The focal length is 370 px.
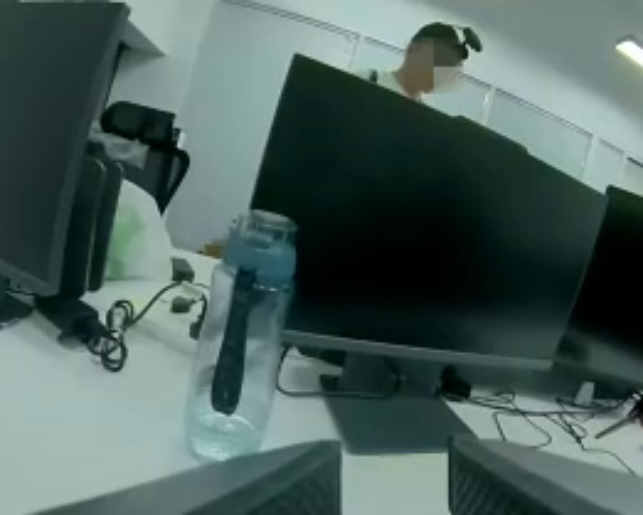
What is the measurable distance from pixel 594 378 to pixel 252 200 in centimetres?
70.5

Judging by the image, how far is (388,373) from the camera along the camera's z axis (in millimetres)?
543

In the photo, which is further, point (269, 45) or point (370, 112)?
point (269, 45)

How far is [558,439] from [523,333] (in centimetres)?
21.3

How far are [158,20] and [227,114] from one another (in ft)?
2.807

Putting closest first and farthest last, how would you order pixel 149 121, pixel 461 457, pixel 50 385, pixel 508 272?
1. pixel 461 457
2. pixel 50 385
3. pixel 508 272
4. pixel 149 121

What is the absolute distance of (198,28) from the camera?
266.5 cm

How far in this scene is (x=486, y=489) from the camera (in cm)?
8.3

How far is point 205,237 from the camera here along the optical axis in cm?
294.6

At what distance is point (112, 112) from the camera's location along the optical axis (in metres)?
1.558

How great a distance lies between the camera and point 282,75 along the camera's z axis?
9.053 feet

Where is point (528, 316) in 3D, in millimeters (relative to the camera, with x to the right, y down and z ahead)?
(321, 94, 520)

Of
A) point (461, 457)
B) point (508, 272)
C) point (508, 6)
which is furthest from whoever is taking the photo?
point (508, 6)

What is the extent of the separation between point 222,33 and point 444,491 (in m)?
3.216

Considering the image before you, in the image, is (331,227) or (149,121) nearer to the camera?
(331,227)

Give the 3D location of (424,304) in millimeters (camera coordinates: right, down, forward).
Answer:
(135, 62, 471)

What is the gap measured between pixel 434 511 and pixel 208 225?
9.272 ft

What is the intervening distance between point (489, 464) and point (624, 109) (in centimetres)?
430.3

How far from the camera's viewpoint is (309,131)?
15.46 inches

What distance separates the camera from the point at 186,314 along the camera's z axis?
2.230 feet

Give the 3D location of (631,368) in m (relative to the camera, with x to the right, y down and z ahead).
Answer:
(0.602, 0.224, 0.560)

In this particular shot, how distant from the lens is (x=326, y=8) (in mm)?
2675
